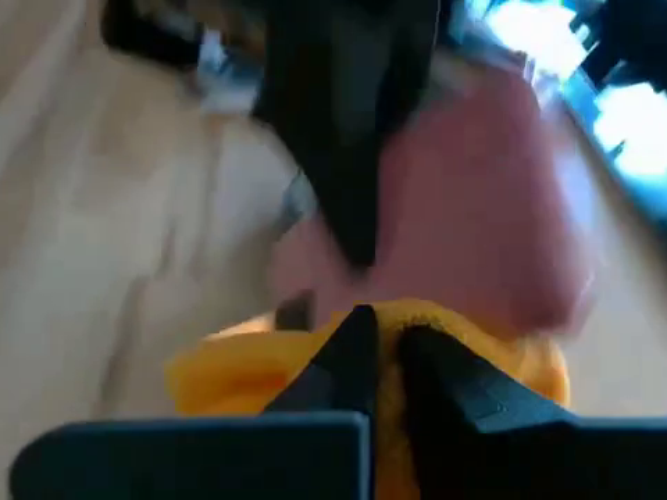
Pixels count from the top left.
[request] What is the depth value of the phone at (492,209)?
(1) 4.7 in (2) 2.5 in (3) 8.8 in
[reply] (1)
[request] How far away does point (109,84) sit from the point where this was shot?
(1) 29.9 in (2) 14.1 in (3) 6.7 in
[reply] (2)
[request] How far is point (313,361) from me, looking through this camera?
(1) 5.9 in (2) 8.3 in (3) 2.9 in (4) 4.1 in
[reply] (3)
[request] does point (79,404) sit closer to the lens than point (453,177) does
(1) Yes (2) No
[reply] (2)
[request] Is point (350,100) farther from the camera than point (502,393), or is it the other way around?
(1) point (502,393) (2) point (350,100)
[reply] (2)
